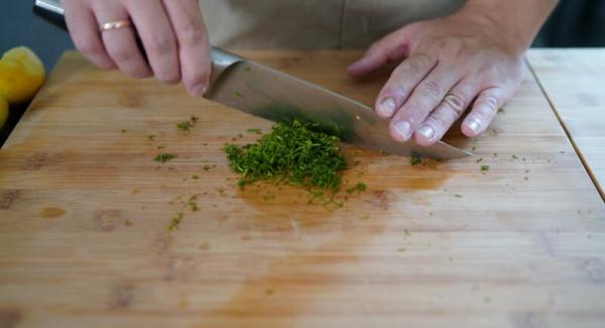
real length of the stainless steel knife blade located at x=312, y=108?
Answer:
Roughly 19 centimeters.
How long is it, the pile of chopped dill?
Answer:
8 centimeters.
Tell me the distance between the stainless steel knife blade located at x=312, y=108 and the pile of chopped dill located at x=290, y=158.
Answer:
About 4 centimeters apart.
